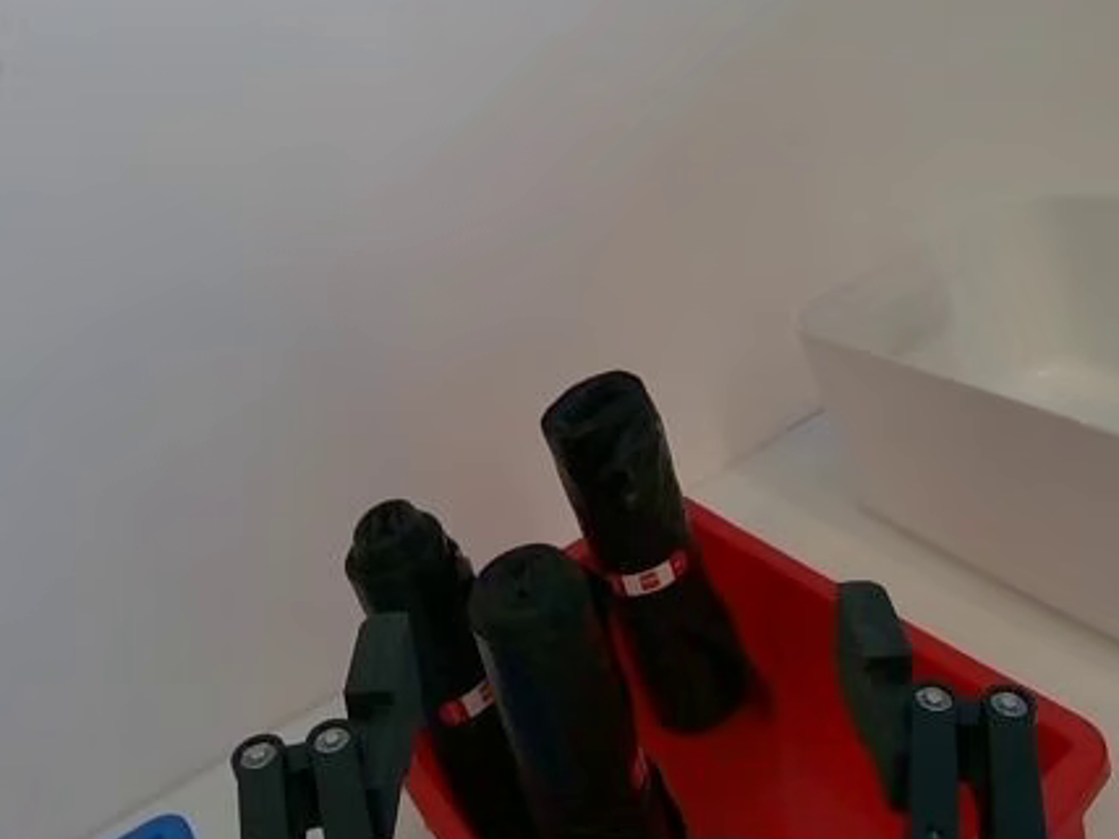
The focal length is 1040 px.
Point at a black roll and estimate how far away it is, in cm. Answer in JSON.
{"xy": [605, 432], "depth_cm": 38.1}
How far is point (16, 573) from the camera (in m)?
0.450
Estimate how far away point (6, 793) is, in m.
0.464
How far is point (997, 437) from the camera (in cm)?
42.0
